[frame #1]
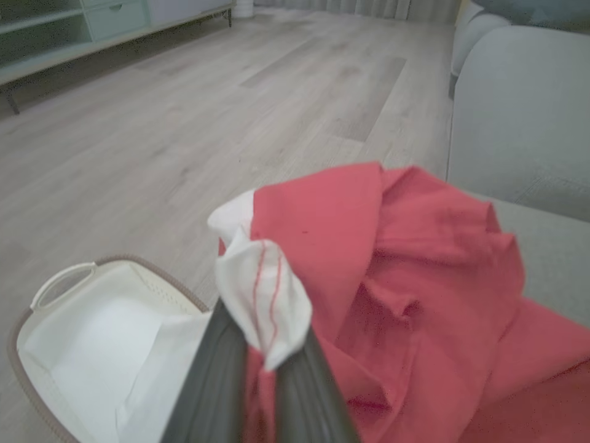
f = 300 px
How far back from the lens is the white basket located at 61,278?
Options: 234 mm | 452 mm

452 mm

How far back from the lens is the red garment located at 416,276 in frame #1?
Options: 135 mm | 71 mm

135 mm

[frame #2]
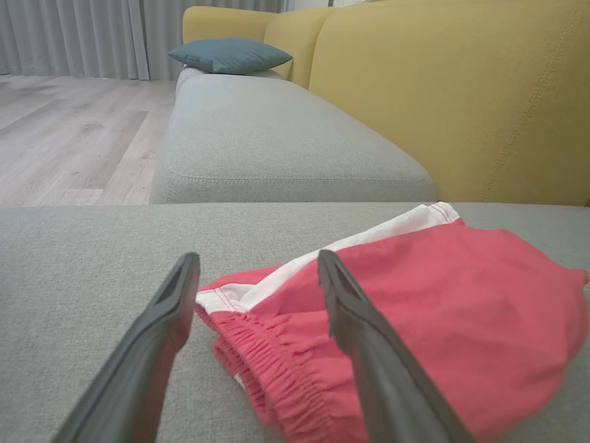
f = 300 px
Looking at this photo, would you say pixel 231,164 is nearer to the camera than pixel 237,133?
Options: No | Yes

Yes

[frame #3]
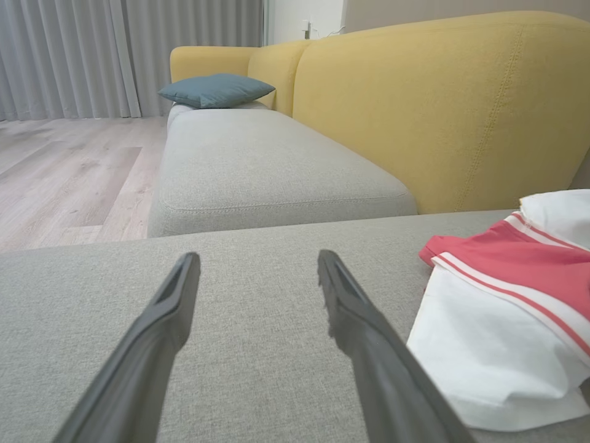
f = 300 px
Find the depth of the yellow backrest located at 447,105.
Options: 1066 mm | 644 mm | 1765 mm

644 mm

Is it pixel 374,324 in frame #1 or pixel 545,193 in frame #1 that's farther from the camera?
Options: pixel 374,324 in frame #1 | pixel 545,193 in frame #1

pixel 545,193 in frame #1

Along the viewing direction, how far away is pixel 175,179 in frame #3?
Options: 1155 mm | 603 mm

603 mm

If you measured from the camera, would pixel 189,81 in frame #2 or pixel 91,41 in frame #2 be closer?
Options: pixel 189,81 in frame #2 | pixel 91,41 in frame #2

pixel 189,81 in frame #2

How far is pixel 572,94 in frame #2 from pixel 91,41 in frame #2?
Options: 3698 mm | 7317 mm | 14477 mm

3698 mm

